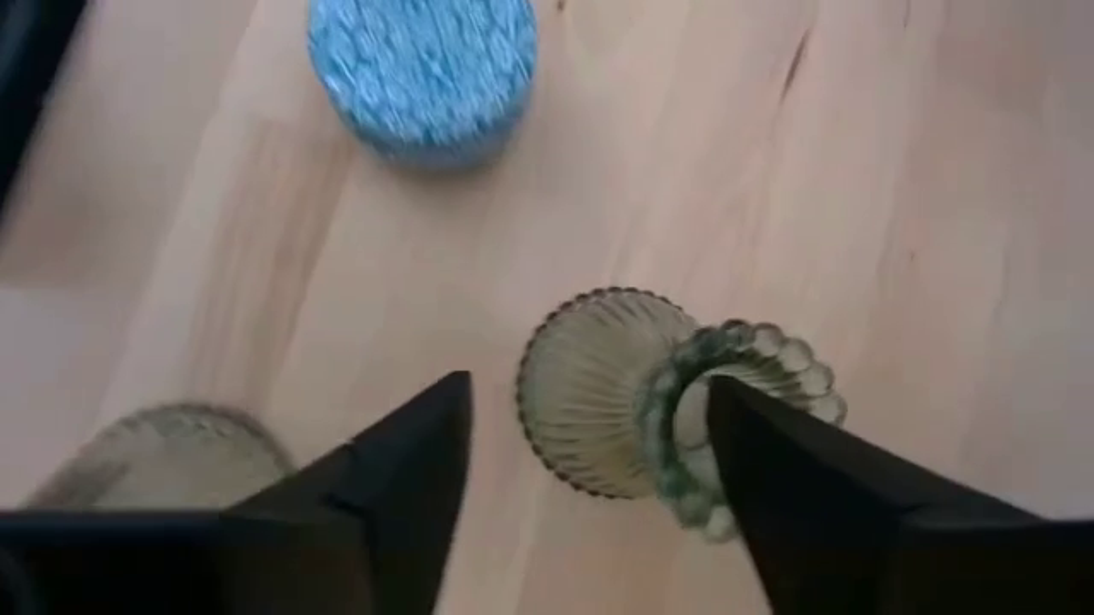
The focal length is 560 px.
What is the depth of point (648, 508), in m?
0.183
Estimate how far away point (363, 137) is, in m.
0.155
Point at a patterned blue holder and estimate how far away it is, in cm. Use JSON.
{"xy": [423, 62], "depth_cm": 14.6}
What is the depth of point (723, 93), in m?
0.198
